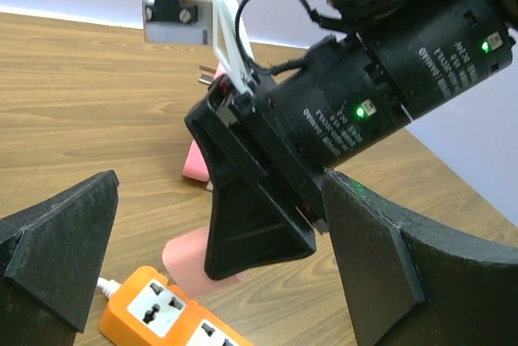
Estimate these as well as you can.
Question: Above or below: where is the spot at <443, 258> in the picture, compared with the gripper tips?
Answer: Below

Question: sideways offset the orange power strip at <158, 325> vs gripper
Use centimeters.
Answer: Left by 4.8 cm

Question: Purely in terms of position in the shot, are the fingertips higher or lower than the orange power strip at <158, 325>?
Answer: Higher

